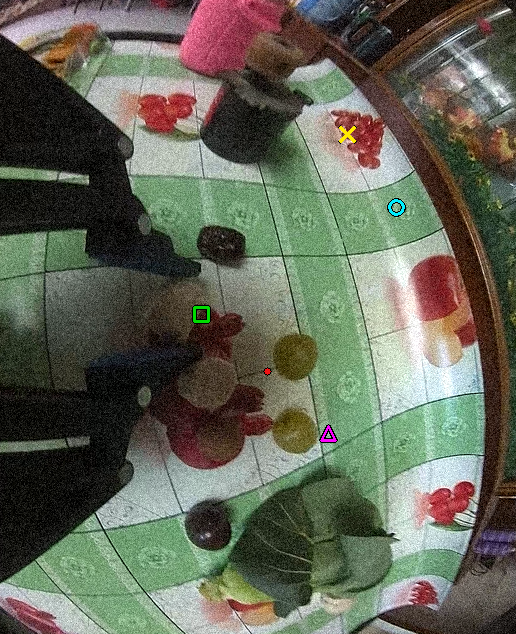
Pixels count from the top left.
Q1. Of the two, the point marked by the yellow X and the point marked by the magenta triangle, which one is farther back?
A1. The point marked by the yellow X lies farther out.

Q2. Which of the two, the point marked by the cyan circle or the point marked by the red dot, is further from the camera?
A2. Probably the point marked by the cyan circle.

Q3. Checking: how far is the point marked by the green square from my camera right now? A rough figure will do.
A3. Looks like 133 mm.

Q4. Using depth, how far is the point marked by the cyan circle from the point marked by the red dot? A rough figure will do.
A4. Roughly 175 mm in a straight line.

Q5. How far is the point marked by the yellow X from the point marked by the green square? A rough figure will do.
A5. Roughly 230 mm in a straight line.

